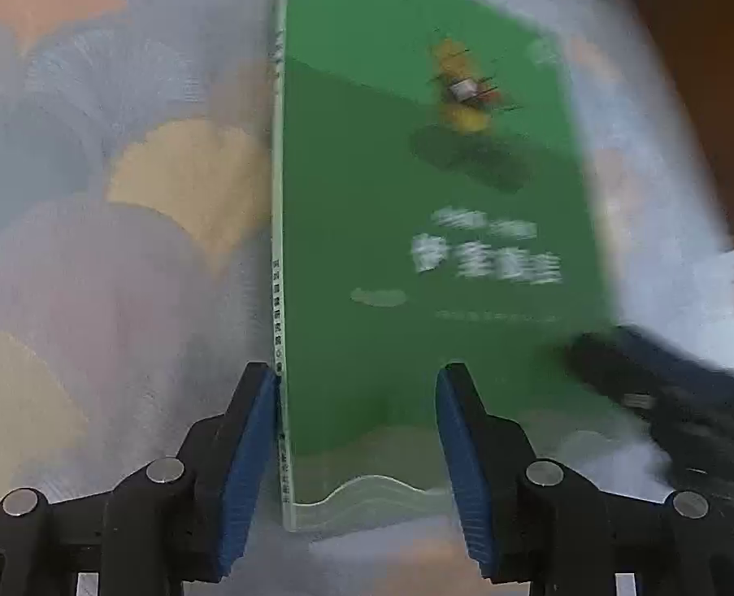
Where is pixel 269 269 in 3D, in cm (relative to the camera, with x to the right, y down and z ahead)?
(-2.3, -0.6, 11.5)

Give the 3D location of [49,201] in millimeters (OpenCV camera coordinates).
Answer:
(-69, -19, 91)

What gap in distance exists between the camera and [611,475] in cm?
16.2

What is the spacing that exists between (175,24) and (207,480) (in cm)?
11.8

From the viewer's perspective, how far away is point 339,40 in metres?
0.139

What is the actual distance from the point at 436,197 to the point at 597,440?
0.338 feet

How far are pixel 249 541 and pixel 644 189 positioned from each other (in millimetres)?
247

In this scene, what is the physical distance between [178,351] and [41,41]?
0.289ft

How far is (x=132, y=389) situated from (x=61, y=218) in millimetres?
40

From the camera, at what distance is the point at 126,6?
0.111 meters

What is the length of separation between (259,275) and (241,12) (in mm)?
84

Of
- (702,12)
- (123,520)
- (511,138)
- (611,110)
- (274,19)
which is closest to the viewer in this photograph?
(123,520)

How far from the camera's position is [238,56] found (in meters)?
0.126

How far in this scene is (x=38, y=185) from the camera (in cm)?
9.0

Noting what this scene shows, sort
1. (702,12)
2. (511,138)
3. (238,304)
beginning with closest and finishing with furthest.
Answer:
(238,304)
(511,138)
(702,12)

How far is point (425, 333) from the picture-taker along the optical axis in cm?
12.7

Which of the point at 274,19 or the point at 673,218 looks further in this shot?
the point at 673,218

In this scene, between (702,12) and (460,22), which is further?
(702,12)

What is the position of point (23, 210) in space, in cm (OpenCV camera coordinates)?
(-7.3, -1.7, 8.7)

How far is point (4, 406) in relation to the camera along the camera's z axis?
77mm

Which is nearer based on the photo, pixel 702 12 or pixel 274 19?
pixel 274 19

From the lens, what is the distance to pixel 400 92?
14.7 cm

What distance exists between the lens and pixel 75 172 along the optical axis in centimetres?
9.5
